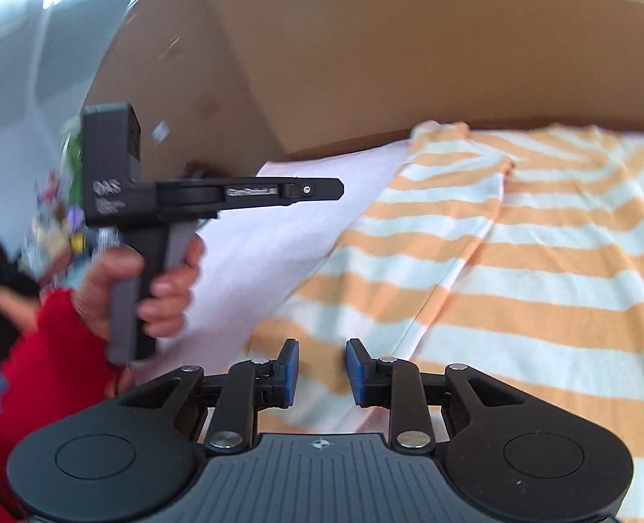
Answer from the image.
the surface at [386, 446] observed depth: 0.054m.
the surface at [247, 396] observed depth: 0.073m.
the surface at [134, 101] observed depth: 0.716m.
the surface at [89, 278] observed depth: 0.183m.
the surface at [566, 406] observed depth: 0.102m.
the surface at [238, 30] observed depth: 0.429m.
